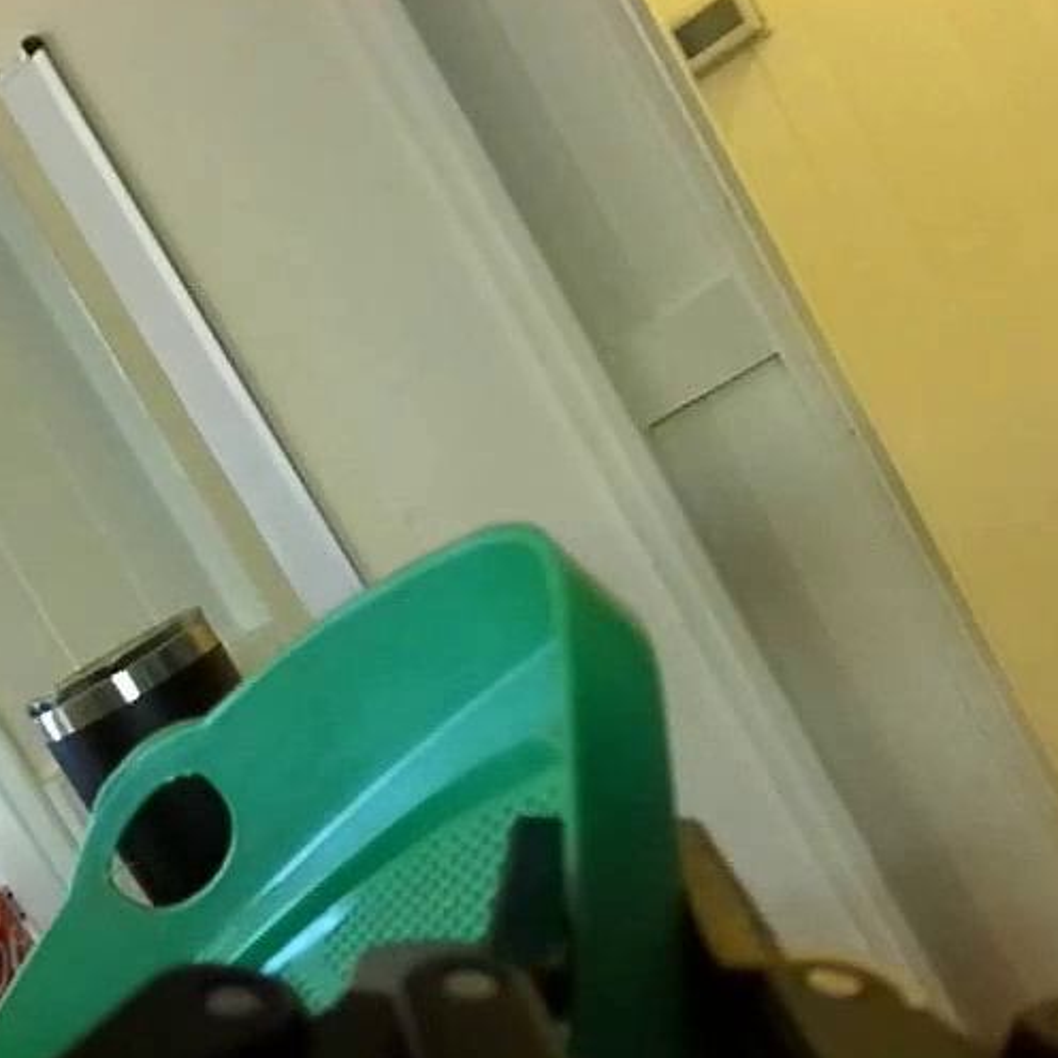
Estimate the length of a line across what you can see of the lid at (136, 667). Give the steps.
True size ≈ 8.2 cm
Opposite edges: (37, 724), (209, 626)
Size in pixels = √((209 − 37)² + (724 − 626)²) = 198 px
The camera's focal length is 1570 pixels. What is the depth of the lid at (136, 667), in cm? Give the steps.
Depth = focal length × true size ÷ size in pixels = 1570 × 8.2 ÷ 198 = 65.0 cm
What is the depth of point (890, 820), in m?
1.659
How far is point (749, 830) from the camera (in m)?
1.640
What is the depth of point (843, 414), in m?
1.519
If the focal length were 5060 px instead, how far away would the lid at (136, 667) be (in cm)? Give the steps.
Depth = focal length × true size ÷ size in pixels = 5060 × 8.2 ÷ 198 = 209.6 cm
